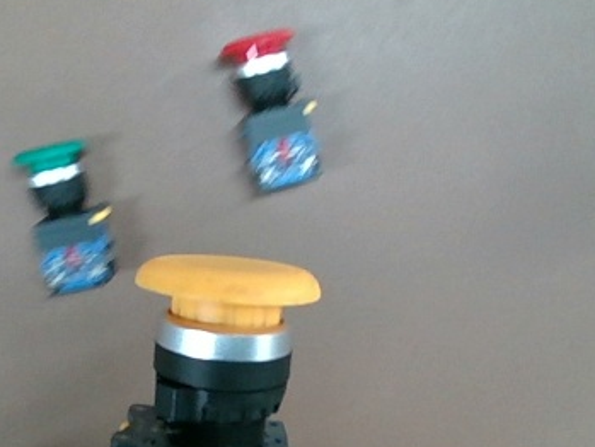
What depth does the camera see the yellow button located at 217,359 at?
12.8 cm
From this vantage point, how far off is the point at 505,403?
40.6 cm
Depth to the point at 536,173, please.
38.8 cm
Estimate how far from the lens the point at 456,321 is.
39.6 cm
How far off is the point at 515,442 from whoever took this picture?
41.0 cm
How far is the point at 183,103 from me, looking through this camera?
36.6 cm
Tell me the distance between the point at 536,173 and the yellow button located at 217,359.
30.5 cm
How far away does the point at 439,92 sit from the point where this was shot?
37.7 cm
